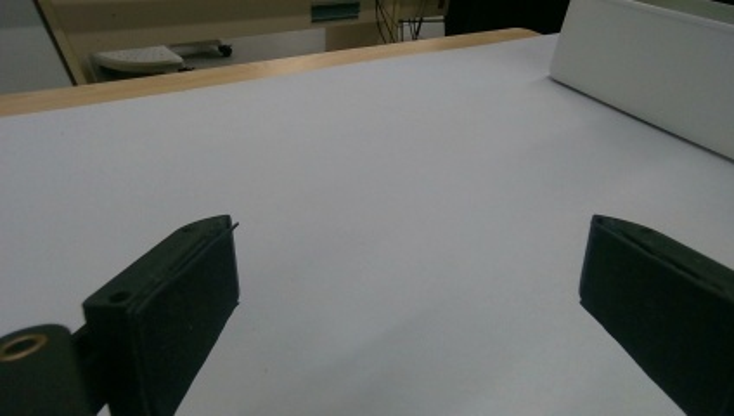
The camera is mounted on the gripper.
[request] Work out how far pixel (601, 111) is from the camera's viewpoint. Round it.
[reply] 38 cm
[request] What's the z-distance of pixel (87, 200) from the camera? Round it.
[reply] 23 cm
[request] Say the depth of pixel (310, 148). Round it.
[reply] 29 cm
